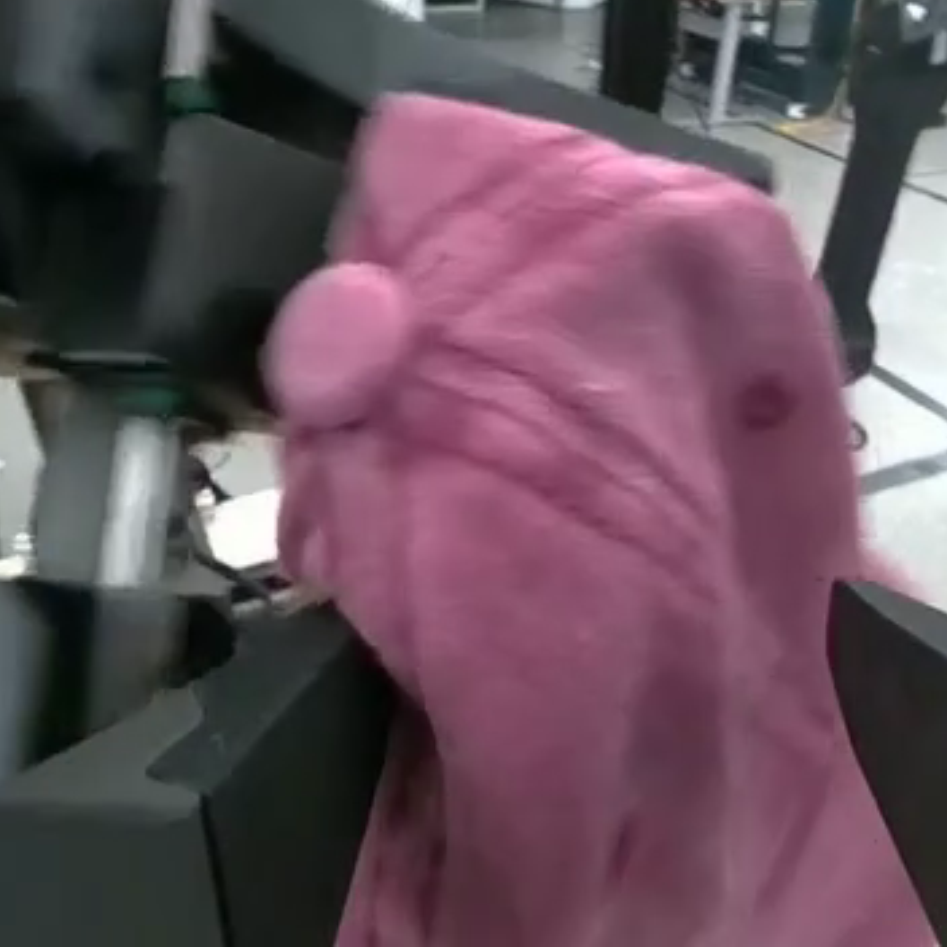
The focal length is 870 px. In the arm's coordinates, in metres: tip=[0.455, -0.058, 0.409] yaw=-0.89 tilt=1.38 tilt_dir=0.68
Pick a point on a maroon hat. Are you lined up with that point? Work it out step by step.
Maroon hat: at (587, 517)
Going straight down, the gripper lands at: (620, 622)
Offset right in the picture ≈ -0.005 m
Offset up in the picture ≈ -0.006 m (as if seen from straight overhead; perspective puts the point's pixel above the landing spot)
Picture right, in the arm's axes = (cos(yaw), sin(yaw)) = (cos(-0.89), sin(-0.89)) = (0.629, -0.777)
Picture up, in the arm's axes = (-sin(yaw), cos(yaw)) = (0.777, 0.629)
Move = offset right * picture right + offset up * picture up = -0.005 * (0.629, -0.777) + (-0.006) * (0.777, 0.629) = (-0.008, 0.000) m
New position = tip + move = (0.455, -0.058) + (-0.008, 0.000) = (0.447, -0.058) m
Length of the move = sqrt((-0.008)^2 + 0.000^2) = 0.008 m
Lined up (within 0.02 m)? 0.008 < 0.02, so yes
